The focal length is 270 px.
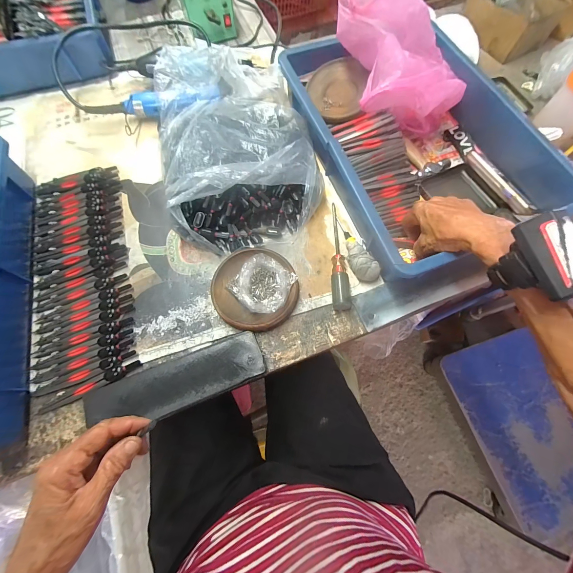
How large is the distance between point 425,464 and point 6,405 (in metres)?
1.028

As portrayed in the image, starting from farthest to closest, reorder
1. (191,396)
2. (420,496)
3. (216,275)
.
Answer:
(420,496) → (216,275) → (191,396)

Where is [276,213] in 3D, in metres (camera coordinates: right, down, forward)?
(-0.015, -0.111, 0.413)

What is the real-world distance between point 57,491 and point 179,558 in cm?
22.4

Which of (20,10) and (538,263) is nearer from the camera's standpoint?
(538,263)

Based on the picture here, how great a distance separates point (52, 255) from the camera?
1.256 ft

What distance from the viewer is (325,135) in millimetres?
380

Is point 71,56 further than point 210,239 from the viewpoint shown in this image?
Yes

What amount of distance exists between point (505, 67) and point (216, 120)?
0.582m

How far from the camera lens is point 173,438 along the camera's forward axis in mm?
379

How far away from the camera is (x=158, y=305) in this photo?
14.78 inches

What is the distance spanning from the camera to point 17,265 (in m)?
0.359

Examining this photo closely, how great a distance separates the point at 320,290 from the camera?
1.258 feet

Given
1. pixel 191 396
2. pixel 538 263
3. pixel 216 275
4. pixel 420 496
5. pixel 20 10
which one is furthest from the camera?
pixel 420 496

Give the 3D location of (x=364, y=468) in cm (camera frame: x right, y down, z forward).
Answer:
(10.6, 24.8, 36.9)

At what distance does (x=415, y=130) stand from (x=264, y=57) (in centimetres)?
34.7

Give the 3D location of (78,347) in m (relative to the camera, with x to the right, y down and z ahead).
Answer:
(-0.266, 0.078, 0.346)

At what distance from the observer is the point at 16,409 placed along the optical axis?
31.5 centimetres

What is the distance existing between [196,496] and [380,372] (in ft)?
2.484

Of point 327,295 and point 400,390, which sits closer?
point 327,295

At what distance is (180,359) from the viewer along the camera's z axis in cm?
33.9

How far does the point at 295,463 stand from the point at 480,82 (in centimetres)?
64.0

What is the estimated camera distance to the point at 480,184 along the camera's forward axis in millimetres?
422
